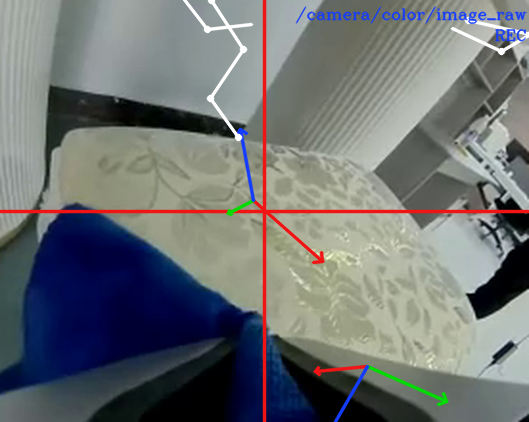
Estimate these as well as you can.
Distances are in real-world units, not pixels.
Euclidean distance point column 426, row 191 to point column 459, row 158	49 cm
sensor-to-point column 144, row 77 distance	72 cm
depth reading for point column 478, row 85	123 cm
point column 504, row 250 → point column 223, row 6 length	421 cm
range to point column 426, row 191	153 cm
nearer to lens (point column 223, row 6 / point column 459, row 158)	point column 223, row 6
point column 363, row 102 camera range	46 cm
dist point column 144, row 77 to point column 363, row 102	59 cm
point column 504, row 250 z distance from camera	315 cm
